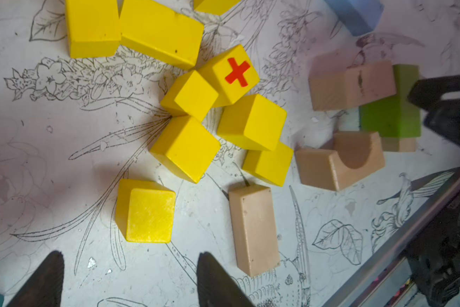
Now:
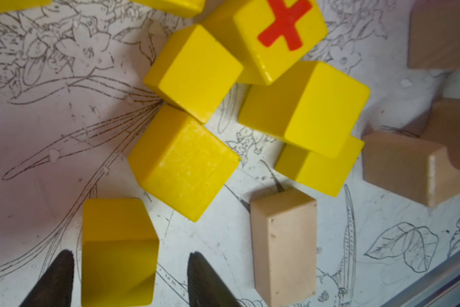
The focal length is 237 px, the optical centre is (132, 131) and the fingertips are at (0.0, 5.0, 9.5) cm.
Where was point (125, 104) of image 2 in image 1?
[148, 116]
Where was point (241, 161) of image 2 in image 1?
[220, 161]
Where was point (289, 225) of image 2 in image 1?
[254, 205]
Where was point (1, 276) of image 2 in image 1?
[55, 236]
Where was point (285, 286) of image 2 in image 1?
[258, 255]
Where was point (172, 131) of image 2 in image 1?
[181, 125]
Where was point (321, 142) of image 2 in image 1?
[264, 140]
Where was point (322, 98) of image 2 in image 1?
[261, 114]
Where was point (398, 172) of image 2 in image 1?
[316, 172]
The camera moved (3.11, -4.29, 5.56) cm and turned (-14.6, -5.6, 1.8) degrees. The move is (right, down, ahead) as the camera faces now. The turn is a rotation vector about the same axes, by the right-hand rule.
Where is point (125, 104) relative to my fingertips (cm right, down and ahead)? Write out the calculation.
In image 1: (148, 116)
Lens distortion: small
Without the rotation = (148, 116) rotated by (14.6, 5.6, -1.8) degrees = (172, 51)
Shift in y = 51 - 104 = -53 px
Pixels from centre = 51 - 131 = -80 px
Depth = (focal length × move down - pixels from centre × move ahead) / shift = (237 × (-4.29) - (-80) × 5.56) / (-53) = (-1016.73 - (-444.8)) / (-53) = -571.93 / (-53) = 10.8 cm
Right of the camera = (x - centre x) × depth / focal length = (125 - 132) × 10.8 / 237 = -0.3 cm
Down from the camera = (y - centre y) × depth / focal length = (104 - 131) × 10.8 / 237 = -1.2 cm
Offset = (right, down, depth) - fingertips = (-0.3, -1.2, 10.8) - (0.0, 5.0, 9.5) = (-0.3, -6.2, 1.3) cm
Between the fingers? no
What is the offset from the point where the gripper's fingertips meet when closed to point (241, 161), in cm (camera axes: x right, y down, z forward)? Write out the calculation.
In image 1: (220, 161)
Lens distortion: small
Without the rotation = (220, 161) rotated by (14.6, 5.6, -1.8) degrees = (248, 97)
Shift in y = 97 - 161 = -64 px
Pixels from centre = 97 - 131 = -34 px
Depth = (focal length × move down - pixels from centre × move ahead) / shift = (237 × (-4.29) - (-34) × 5.56) / (-64) = (-1016.73 - (-189.04)) / (-64) = -827.69 / (-64) = 12.9 cm
Right of the camera = (x - centre x) × depth / focal length = (241 - 132) × 12.9 / 237 = 5.9 cm
Down from the camera = (y - centre y) × depth / focal length = (161 - 131) × 12.9 / 237 = 1.6 cm
Offset = (right, down, depth) - fingertips = (5.9, 1.6, 12.9) - (0.0, 5.0, 9.5) = (5.9, -3.4, 3.4) cm
Between the fingers? no
